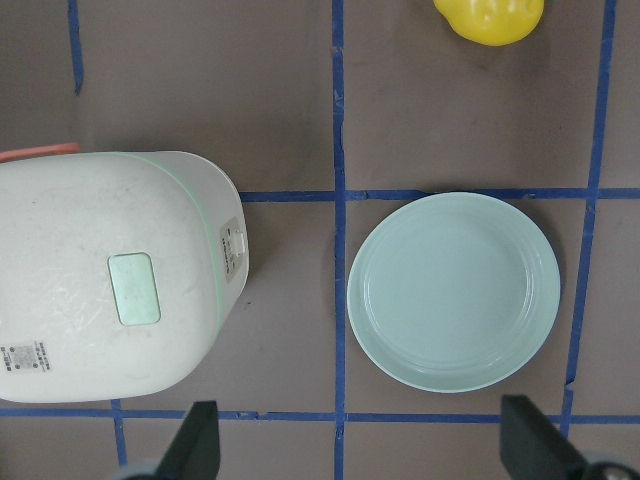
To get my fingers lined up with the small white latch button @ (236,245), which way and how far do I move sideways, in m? left 0.08 m
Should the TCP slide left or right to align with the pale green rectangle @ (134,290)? left
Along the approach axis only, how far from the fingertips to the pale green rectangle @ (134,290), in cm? 12 cm
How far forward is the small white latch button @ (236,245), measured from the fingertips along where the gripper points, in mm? 223 mm
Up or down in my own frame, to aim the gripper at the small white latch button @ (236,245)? up
